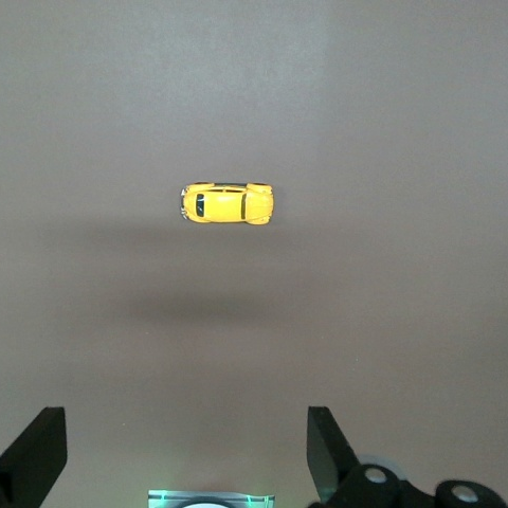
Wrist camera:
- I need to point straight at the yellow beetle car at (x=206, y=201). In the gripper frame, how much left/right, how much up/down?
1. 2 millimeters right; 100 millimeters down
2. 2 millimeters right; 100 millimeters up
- 2
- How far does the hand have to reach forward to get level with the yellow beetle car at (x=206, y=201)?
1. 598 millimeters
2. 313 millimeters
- 2
